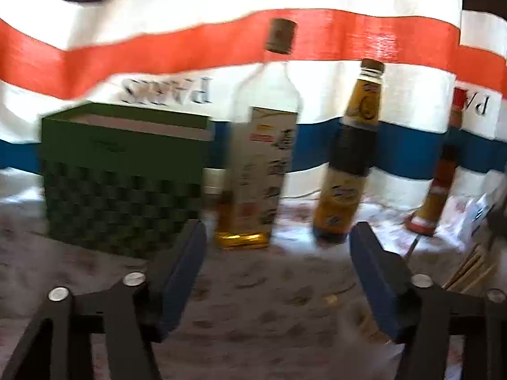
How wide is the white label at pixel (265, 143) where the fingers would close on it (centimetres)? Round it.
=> 6cm.
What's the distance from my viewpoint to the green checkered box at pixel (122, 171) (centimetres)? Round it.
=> 22cm.
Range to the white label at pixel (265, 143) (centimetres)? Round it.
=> 28cm.
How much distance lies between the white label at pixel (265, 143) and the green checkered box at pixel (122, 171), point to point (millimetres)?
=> 141mm.
